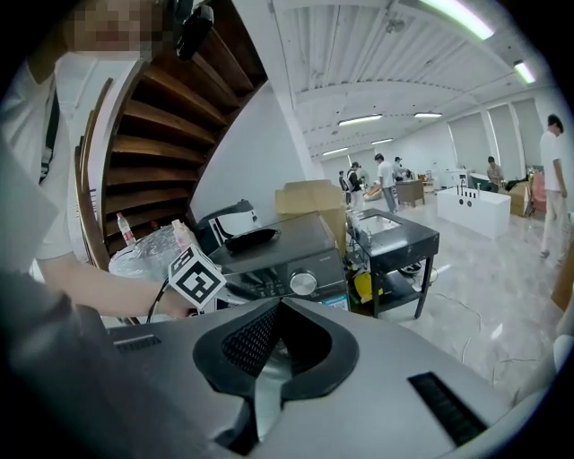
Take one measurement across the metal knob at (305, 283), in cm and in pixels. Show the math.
Physical size ≈ 6.2 cm
Endpoints: (290, 283), (316, 283)
Size in pixels = 316 − 290 = 26 px
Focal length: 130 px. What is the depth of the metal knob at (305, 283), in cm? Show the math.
Distance = focal length × physical size / size in pixels = 130 × 6.2 / 26 = 31.0 cm
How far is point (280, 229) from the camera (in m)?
0.675
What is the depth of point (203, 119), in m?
1.054
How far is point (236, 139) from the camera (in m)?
1.444
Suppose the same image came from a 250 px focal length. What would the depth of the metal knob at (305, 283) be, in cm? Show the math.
Distance = focal length × physical size / size in pixels = 250 × 6.2 / 26 = 59.6 cm
